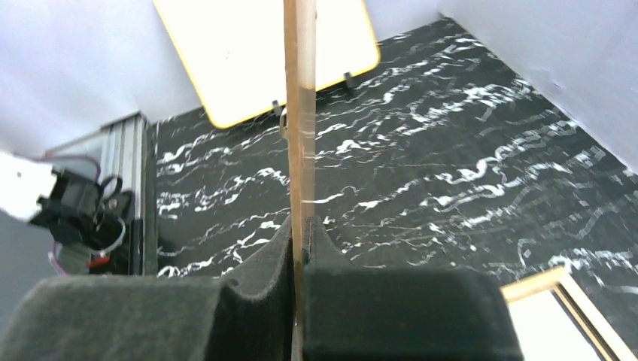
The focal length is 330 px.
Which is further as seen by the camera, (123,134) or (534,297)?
(123,134)

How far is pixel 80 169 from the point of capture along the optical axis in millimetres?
680

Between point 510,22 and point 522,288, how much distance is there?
0.47 m

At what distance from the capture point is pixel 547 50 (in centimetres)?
52.2

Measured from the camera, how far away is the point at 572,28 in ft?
1.54

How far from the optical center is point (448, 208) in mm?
470

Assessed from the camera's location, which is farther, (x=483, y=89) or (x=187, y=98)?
(x=187, y=98)

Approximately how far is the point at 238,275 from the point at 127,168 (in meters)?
0.68

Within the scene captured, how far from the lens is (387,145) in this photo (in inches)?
21.93

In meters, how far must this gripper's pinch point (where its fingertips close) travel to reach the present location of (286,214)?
0.37

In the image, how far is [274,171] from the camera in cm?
57.1

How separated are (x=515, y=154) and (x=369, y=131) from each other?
0.766 ft

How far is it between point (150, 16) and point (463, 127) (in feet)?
1.96

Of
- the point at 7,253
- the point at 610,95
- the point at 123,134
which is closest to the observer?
the point at 610,95

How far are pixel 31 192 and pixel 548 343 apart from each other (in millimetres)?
638

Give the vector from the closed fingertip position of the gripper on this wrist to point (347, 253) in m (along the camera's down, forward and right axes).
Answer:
(0.080, 0.312, 0.048)

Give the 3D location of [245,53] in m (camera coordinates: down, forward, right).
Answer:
(-0.241, 0.602, -0.137)

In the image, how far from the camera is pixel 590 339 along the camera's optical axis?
1.144ft

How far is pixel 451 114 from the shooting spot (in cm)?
56.9

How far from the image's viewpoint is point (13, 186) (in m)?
0.39

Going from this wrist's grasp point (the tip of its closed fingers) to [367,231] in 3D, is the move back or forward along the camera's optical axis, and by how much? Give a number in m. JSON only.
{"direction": "forward", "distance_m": 0.324}

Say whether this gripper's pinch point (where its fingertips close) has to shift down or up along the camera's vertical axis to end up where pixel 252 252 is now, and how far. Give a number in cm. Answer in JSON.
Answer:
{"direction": "down", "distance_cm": 8.5}

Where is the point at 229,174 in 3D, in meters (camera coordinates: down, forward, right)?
(-0.016, 0.587, -0.163)

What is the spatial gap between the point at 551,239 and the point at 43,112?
0.93 meters

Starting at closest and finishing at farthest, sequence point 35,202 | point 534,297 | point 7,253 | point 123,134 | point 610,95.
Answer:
point 534,297
point 35,202
point 610,95
point 7,253
point 123,134

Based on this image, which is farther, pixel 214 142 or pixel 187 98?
pixel 187 98

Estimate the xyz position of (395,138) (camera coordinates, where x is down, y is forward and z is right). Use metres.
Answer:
(-0.079, 0.563, 0.131)
